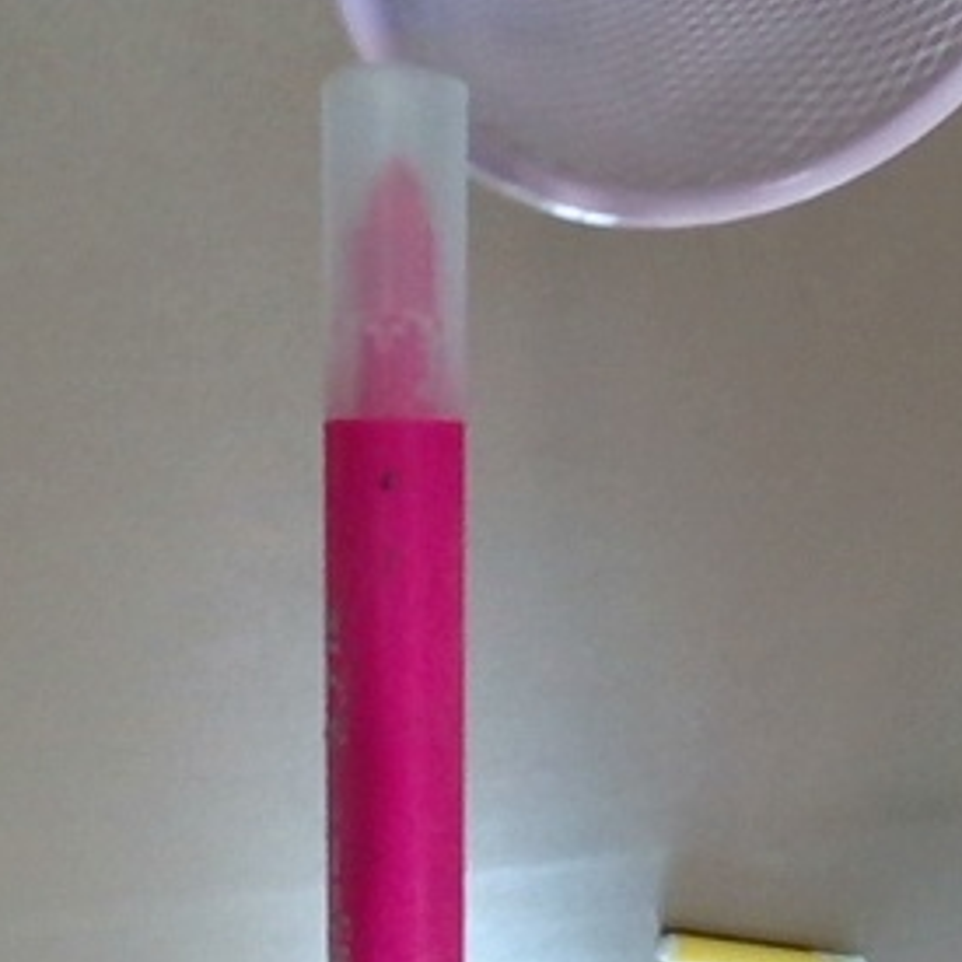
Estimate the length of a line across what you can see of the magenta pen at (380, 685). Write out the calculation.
Physical span ≈ 1.5 cm
Opposite edges: (328, 685), (468, 685)
Span in the image = 468 − 328 = 140 px
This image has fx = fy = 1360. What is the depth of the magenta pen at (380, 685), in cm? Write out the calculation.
Distance from the camera = focal length × physical span / span in the image = 1360 × 1.5 / 140 = 14.6 cm
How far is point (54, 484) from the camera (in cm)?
35.6
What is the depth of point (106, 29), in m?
0.255
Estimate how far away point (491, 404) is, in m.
0.348
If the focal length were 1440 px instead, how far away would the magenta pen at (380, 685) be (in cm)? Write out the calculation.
Distance from the camera = focal length × physical span / span in the image = 1440 × 1.5 / 140 = 15.4 cm
